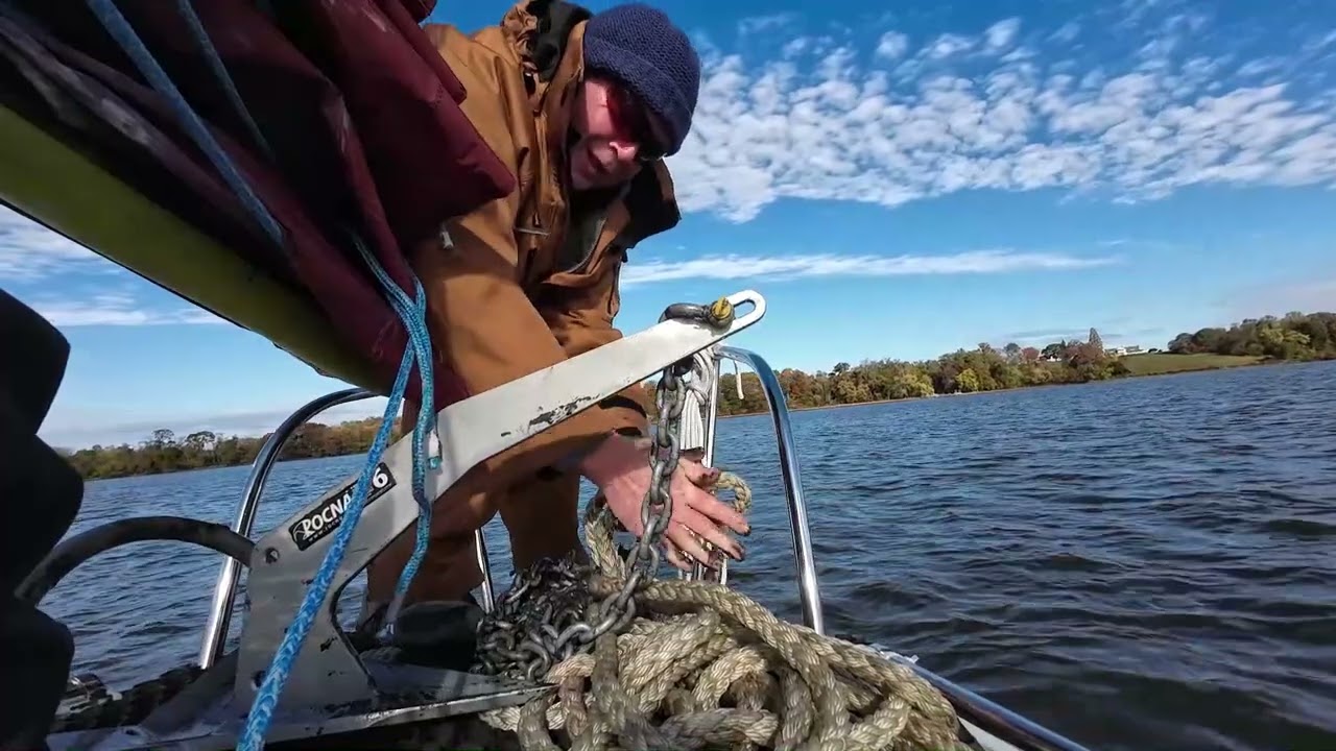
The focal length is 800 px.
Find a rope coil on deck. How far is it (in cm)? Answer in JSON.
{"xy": [723, 678], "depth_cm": 67.1}
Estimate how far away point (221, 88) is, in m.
0.54
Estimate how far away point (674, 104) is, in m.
0.89
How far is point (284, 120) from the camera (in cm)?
57.8
